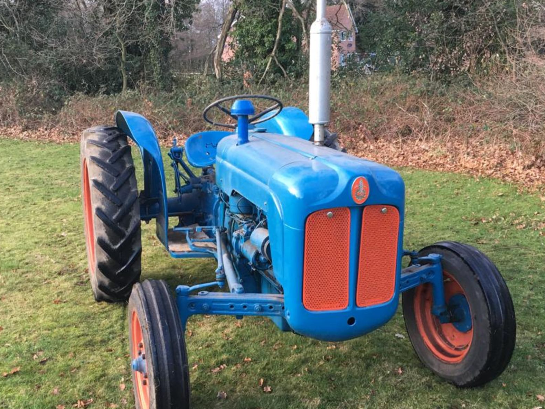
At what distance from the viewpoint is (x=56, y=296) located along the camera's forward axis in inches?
150

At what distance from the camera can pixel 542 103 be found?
777 cm

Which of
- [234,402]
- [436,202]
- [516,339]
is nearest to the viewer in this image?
[234,402]

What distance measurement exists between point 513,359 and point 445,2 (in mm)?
10093

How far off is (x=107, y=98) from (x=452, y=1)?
7989mm

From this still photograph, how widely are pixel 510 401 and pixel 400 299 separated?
1.35 m

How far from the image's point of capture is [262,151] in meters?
2.81

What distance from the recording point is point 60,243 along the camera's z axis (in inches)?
193

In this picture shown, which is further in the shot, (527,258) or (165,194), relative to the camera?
(527,258)

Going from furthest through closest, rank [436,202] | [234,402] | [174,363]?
[436,202], [234,402], [174,363]

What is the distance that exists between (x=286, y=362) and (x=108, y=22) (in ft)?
41.7

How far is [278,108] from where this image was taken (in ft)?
11.7

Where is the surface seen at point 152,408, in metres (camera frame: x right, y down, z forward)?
(-0.48, 0.81, 2.16)

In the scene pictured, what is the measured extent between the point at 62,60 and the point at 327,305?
44.1 feet

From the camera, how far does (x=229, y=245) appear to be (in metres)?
3.28

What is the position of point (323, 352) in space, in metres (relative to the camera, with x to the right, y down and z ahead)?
(0.29, 0.83, 3.07)

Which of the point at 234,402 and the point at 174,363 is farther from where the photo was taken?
the point at 234,402

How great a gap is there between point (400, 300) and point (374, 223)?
1.79m

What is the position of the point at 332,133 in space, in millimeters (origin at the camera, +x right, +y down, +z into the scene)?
(420, -493, 3859)

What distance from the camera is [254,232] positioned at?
268 centimetres

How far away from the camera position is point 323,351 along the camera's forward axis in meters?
3.09

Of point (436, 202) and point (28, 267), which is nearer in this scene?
point (28, 267)

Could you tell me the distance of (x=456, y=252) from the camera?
2713 mm
